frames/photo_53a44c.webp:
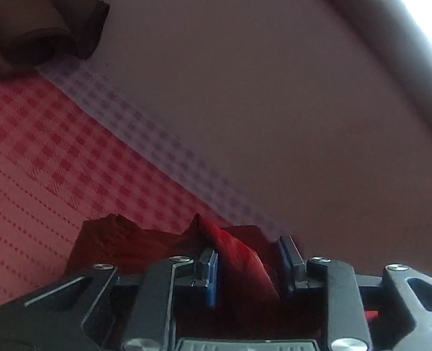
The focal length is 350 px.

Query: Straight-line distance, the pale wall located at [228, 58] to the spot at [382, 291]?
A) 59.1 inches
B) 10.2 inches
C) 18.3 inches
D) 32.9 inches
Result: C
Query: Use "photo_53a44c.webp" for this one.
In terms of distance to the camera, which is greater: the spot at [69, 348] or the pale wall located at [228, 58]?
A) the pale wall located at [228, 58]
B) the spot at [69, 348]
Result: A
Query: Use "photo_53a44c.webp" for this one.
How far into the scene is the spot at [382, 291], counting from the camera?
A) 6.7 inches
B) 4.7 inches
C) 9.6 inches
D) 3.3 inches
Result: D
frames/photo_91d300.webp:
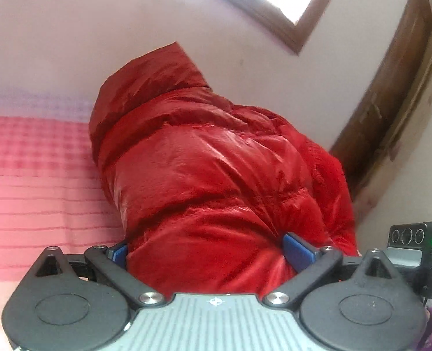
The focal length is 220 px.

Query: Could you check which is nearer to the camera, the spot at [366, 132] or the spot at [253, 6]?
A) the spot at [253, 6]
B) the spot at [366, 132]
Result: A
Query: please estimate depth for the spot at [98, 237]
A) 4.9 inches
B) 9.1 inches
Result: B
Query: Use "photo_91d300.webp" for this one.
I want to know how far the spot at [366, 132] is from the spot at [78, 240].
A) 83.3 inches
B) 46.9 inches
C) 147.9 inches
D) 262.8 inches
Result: B
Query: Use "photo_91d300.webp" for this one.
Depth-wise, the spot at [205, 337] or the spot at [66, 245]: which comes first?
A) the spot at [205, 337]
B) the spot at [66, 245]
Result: A
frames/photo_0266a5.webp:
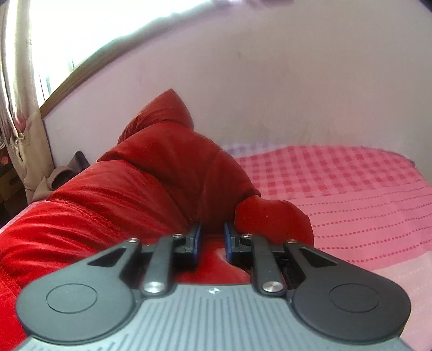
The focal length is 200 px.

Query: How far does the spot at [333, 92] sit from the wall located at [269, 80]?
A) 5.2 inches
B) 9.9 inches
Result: A
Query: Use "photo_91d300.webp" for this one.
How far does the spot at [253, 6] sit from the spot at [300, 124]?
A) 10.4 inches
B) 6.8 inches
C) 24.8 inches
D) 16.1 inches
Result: D
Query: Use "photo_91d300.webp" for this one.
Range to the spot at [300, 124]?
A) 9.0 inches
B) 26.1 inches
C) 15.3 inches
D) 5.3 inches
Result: B
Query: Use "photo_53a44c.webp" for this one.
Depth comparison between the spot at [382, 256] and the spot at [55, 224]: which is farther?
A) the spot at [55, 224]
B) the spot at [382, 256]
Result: B
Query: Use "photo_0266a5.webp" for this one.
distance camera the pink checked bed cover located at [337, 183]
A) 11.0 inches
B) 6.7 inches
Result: A
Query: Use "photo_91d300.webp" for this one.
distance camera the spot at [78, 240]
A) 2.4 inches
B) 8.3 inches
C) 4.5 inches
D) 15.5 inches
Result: B
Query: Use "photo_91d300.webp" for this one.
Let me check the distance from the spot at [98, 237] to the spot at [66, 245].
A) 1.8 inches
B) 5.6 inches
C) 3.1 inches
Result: A
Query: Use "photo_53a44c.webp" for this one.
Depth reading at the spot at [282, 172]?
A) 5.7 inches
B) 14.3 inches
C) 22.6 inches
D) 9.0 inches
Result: C
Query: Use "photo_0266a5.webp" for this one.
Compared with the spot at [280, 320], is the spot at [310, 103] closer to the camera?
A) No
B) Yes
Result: A
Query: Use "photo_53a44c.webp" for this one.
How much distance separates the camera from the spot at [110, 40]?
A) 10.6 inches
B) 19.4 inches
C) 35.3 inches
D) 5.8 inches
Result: B
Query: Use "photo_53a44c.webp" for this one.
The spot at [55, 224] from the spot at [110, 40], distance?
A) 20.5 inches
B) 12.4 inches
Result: B
